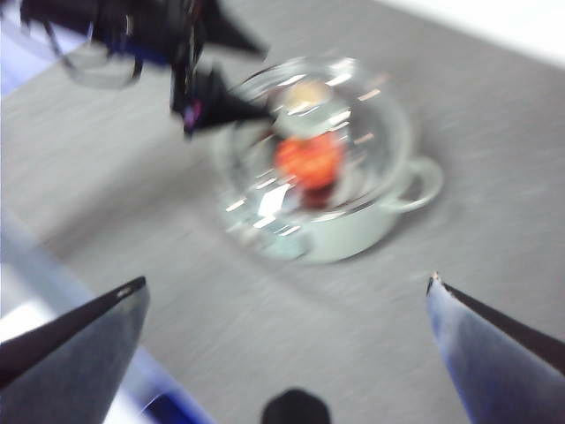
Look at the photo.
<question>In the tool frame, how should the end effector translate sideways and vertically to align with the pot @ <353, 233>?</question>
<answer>7.4 centimeters right and 11.6 centimeters down.</answer>
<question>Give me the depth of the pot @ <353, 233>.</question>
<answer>45.3 centimeters.</answer>
